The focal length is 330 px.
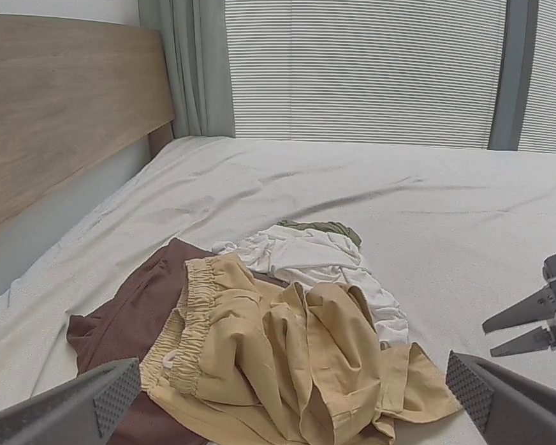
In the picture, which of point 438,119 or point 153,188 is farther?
point 438,119

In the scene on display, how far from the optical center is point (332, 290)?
389 mm

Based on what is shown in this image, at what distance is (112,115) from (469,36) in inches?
61.28

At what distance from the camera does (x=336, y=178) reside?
0.991 m

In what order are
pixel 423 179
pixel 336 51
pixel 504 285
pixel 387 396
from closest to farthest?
pixel 387 396, pixel 504 285, pixel 423 179, pixel 336 51

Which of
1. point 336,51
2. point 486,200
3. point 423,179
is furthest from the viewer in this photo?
point 336,51

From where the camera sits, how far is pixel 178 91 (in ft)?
4.310

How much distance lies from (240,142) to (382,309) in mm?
1031

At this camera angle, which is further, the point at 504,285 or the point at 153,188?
the point at 153,188

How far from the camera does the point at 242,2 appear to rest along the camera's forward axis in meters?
1.266

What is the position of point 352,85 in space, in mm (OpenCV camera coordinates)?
(343, -622, 1411)

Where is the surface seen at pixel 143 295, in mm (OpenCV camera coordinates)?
(-188, 104, 440)

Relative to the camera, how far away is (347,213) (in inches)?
31.05

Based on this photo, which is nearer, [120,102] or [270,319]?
[270,319]

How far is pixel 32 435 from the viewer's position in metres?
0.050

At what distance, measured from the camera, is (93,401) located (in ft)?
0.234

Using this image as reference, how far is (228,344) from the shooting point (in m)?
0.295

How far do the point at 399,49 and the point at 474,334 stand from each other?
1324 mm

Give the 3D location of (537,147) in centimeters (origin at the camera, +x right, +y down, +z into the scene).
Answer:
(133.3, -36.3, 138.9)

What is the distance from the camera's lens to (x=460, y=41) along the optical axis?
1.287m

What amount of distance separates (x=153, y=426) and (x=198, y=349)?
3.97 inches

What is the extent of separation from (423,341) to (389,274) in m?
0.159

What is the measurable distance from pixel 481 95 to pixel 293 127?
3.140 ft
